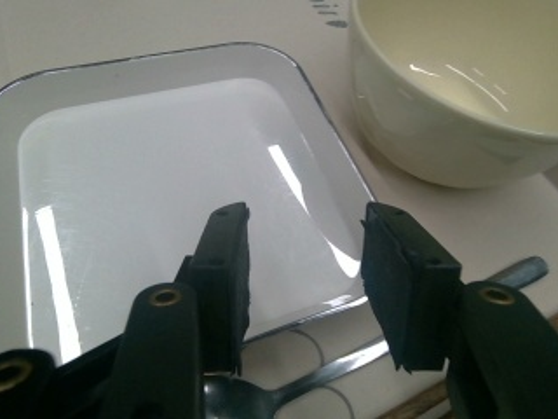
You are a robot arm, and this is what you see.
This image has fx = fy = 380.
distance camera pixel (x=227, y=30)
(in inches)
about 9.4 in
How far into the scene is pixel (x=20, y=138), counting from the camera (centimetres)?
about 18.2 cm
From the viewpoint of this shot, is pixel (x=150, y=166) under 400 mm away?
yep
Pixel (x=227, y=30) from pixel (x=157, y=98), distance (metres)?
about 0.072 m
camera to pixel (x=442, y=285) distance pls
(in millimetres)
about 72 mm
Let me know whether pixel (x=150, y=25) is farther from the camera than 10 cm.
yep
